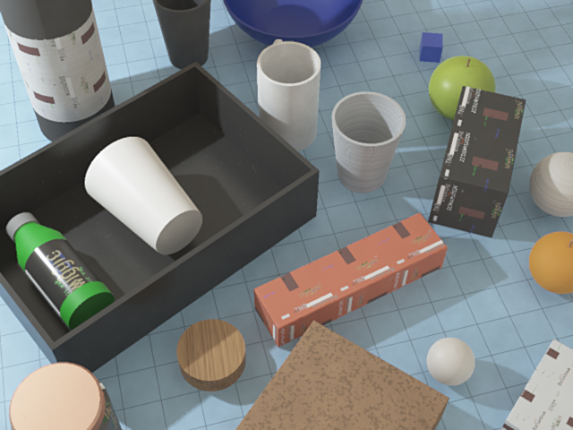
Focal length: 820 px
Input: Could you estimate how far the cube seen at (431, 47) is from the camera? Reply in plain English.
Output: 98.4 centimetres or so.
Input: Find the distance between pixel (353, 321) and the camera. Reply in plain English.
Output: The depth is 79.0 centimetres.
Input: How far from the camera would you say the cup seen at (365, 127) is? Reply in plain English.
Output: About 87.9 centimetres from the camera.
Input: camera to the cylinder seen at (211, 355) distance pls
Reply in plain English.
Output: Close to 74.2 centimetres.
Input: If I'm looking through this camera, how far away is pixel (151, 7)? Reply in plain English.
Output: That's 105.8 centimetres.
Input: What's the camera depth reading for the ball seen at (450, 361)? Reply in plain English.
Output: Somewhere near 72.1 centimetres.
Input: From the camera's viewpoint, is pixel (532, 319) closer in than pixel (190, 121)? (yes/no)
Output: Yes.
